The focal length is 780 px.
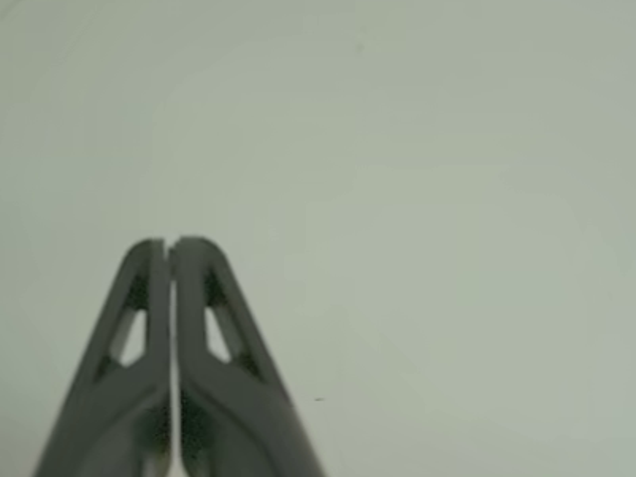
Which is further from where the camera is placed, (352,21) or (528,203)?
(528,203)

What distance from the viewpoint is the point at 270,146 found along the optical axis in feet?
2.015

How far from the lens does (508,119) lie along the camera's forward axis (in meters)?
0.629

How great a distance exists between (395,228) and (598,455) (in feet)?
1.196

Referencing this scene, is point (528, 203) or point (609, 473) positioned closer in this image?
point (528, 203)

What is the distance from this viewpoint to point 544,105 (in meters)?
0.627

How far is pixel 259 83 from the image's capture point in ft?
1.905

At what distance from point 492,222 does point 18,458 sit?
1.738 ft

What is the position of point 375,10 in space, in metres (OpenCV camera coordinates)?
(0.040, -0.164, 0.563)

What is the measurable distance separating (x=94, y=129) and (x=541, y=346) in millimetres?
457

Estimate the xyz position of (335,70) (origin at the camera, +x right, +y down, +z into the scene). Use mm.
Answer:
(12, -126, 584)

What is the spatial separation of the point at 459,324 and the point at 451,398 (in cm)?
9.5

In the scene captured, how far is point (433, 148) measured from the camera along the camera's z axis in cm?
63.5

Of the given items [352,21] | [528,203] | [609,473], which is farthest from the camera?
[609,473]

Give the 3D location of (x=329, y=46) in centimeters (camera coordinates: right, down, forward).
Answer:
(0.8, -14.1, 57.3)

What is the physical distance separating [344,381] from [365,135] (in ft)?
0.869

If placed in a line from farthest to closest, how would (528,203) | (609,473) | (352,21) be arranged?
(609,473)
(528,203)
(352,21)

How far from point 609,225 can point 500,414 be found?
227 millimetres

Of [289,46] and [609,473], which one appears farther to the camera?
[609,473]

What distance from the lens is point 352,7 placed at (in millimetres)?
559

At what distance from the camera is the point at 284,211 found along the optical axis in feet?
2.132

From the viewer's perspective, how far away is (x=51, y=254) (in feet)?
2.106

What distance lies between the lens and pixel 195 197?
2.068 feet
